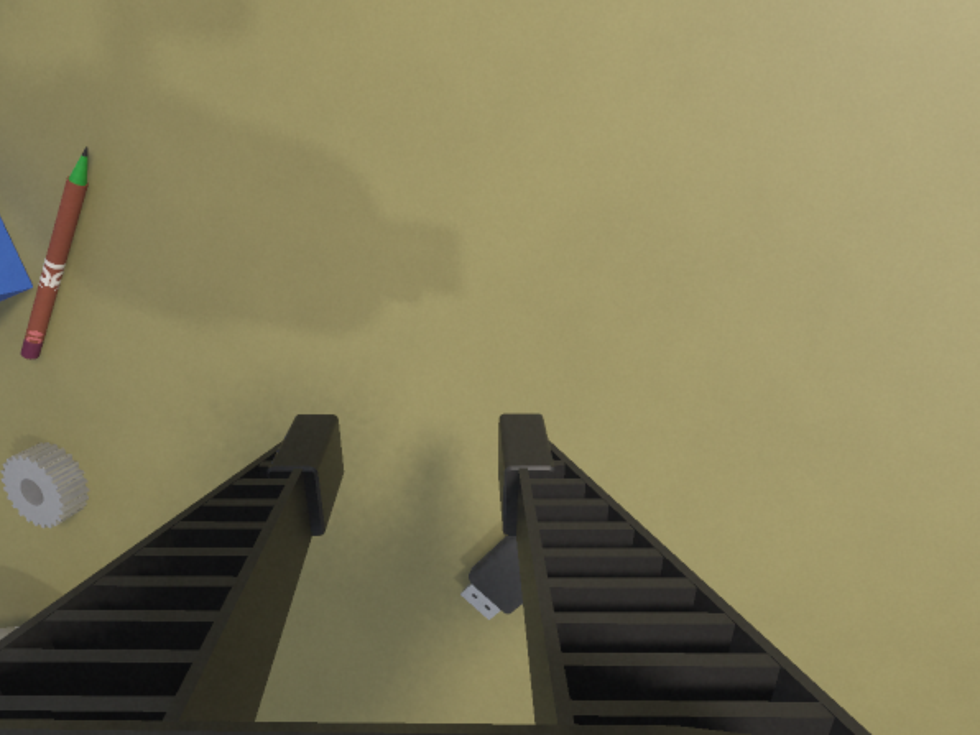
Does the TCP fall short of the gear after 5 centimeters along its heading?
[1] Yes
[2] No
1

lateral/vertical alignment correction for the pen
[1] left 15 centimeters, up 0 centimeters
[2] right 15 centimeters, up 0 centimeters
1

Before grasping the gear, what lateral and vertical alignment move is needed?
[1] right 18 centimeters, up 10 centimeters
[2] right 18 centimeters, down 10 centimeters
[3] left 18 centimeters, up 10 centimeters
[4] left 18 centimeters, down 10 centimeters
4

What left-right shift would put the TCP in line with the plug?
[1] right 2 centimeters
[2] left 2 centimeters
1

